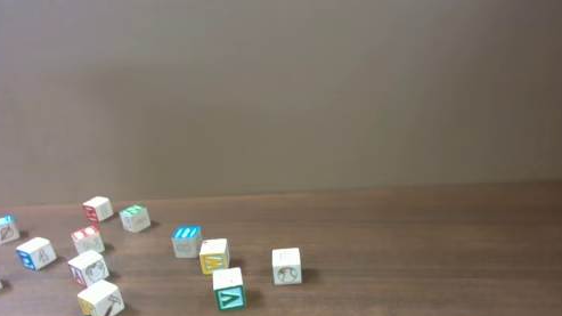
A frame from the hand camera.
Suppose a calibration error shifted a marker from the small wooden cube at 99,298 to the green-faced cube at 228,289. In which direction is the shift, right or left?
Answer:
right
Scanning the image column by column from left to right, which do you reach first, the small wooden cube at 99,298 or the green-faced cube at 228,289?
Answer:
the small wooden cube
